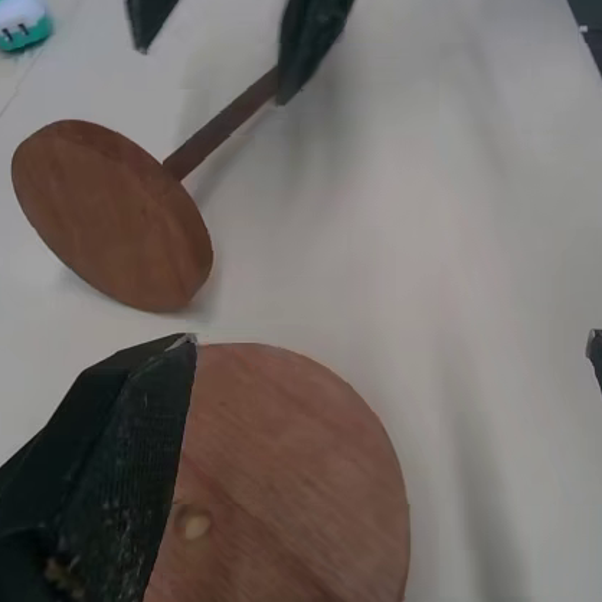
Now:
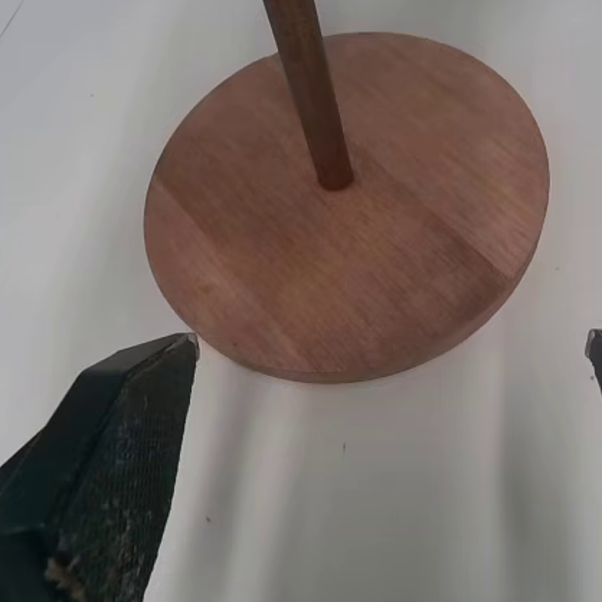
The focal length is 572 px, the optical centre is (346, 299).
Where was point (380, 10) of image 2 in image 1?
[227, 309]
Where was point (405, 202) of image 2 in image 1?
[265, 547]
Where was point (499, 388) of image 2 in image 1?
out of view
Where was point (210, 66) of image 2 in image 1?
[56, 385]
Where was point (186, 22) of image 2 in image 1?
[31, 333]
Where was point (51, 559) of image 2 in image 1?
on the gripper
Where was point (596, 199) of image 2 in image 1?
[459, 506]
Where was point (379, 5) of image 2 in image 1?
[226, 303]
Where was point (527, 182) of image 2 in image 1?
[387, 506]
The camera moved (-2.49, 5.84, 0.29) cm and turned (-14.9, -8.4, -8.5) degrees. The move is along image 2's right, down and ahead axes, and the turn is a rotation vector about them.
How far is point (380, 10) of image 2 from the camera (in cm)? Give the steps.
Match in image 1: (227, 309)
Lens distortion: small
With the camera's turn undone = (227, 309) rotated by (14.9, 8.4, 8.5) degrees = (321, 147)
Shift in y = 147 - 10 = 137 px
Pixels from centre = 147 - 299 = -152 px
Depth = (focal length · move down - pixels from centre · move ahead) / shift = (572 · 5.84 - (-152) · 0.29) / 137 = (3340.48 - (-44.08)) / 137 = 3384.56 / 137 = 24.7 cm
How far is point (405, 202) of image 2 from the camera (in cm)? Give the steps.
Match in image 1: (265, 547)
Lens distortion: small
With the camera's turn undone = (265, 547) rotated by (14.9, 8.4, 8.5) degrees = (330, 376)
Shift in y = 376 - 202 = 174 px
Pixels from centre = 376 - 299 = 77 px
Depth = (focal length · move down - pixels from centre · move ahead) / shift = (572 · 5.84 - 77 · 0.29) / 174 = (3340.48 - 22.33) / 174 = 3318.15 / 174 = 19.1 cm
